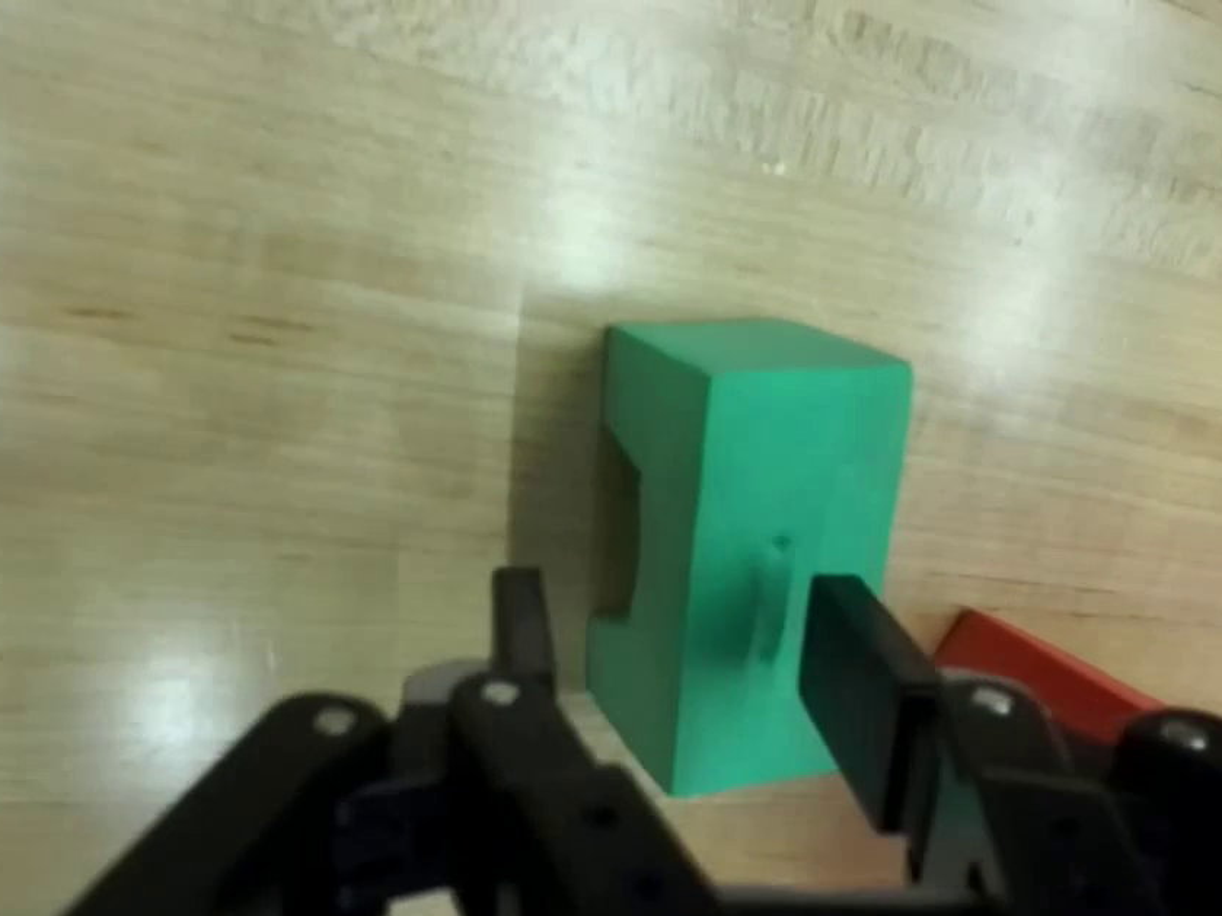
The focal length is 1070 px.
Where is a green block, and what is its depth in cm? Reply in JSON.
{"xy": [755, 409], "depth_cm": 15.6}
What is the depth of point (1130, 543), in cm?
25.1
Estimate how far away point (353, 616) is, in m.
0.193
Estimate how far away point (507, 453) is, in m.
0.190
